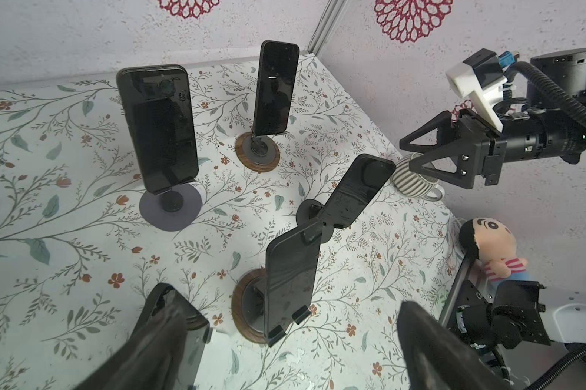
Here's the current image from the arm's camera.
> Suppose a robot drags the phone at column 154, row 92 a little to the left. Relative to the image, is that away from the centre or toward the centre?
Away from the centre
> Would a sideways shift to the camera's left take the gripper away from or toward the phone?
Toward
